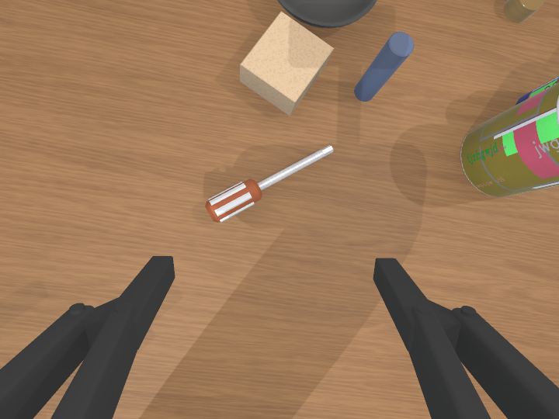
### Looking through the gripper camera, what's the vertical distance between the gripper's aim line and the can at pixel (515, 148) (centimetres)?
3.1 cm up

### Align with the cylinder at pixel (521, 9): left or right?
right

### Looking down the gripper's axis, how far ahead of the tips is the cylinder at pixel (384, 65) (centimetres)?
about 15.1 cm

